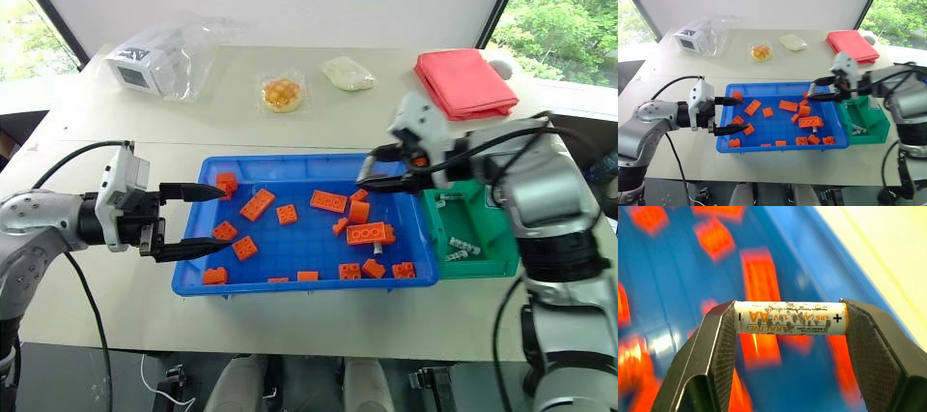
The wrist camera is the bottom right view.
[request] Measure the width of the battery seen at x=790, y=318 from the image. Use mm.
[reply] ~14 millimetres.
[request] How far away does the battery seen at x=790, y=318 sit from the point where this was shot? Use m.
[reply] ~0.092 metres.
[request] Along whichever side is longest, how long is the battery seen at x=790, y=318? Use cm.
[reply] ~4.6 centimetres.
